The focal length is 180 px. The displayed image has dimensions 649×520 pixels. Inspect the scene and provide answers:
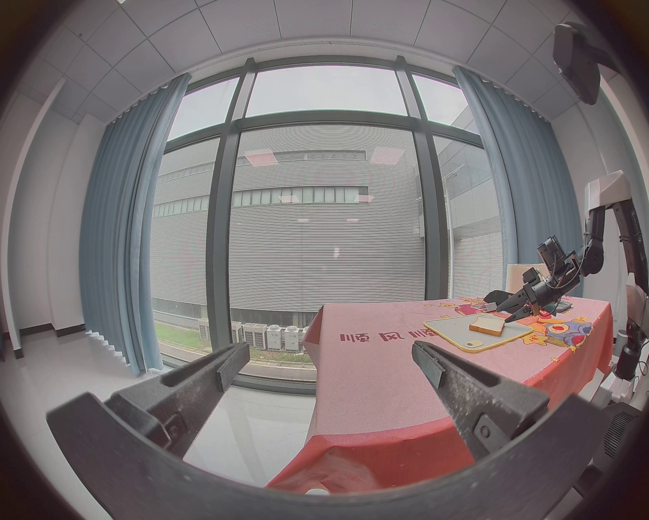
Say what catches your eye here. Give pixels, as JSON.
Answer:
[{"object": "bread", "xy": [487, 326]}]

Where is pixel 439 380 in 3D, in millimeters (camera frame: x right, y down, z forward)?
(56, 59, 66)

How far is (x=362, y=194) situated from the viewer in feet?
3.807

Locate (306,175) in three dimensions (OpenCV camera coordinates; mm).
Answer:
(-135, -589, 1166)

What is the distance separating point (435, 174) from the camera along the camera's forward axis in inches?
39.41

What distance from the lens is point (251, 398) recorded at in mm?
950

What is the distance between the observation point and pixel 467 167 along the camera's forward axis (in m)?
1.124

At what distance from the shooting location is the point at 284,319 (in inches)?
45.76

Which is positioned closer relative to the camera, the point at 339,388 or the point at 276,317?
the point at 339,388

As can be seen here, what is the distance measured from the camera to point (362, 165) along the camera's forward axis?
3.808ft

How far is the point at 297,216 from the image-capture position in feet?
3.827

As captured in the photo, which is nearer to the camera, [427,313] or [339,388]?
[339,388]

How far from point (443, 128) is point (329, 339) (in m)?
1.757

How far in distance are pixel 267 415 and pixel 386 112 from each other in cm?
226.4

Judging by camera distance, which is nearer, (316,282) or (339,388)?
(339,388)

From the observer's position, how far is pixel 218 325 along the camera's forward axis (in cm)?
101.2

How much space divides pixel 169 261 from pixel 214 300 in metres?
0.617

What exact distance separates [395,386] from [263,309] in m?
1.114
